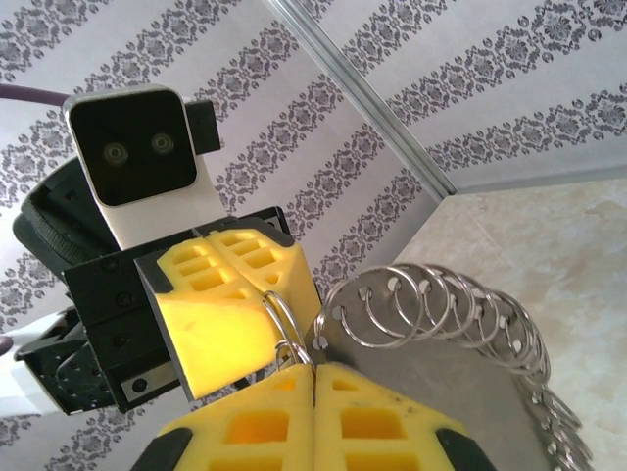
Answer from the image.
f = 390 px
Which is the closer of the two, the grey metal plate at [441, 388] or the spot at [563, 282]?
the grey metal plate at [441, 388]
Between the spot at [497, 52] and the spot at [343, 296], which is further from where the shot was taken?
the spot at [497, 52]
Say the depth of the spot at [112, 297]. Answer in centimeters.
15.2 cm
